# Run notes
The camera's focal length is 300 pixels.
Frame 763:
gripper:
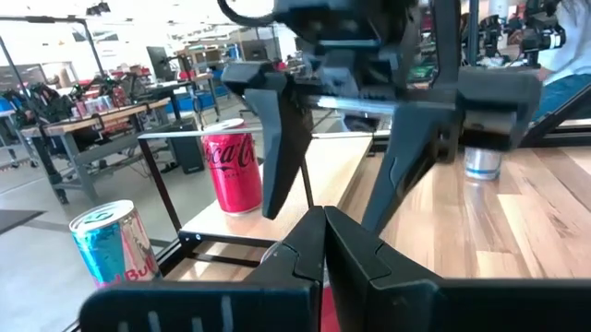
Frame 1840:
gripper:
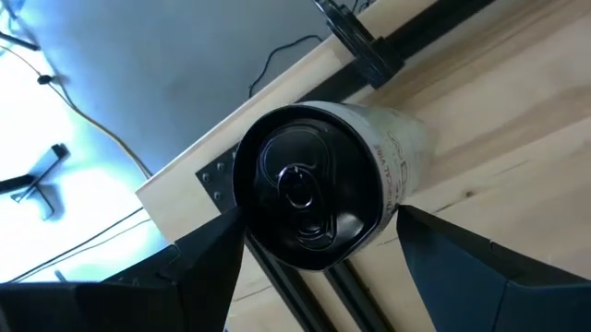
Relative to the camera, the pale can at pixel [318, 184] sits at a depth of 3.8 in.
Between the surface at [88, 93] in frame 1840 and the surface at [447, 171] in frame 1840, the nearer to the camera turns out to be the surface at [447, 171] in frame 1840.
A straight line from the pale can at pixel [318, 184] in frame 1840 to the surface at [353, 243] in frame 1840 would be 0.9 in long.
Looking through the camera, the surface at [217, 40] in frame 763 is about 185.4 in away.
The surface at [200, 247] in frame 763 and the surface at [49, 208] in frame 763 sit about 139.5 in from each other.
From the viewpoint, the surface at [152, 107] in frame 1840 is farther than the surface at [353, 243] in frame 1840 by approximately 50.4 in.
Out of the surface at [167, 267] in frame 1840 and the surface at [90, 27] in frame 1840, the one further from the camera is the surface at [90, 27] in frame 1840.
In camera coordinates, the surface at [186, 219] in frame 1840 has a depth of 12.6 in.
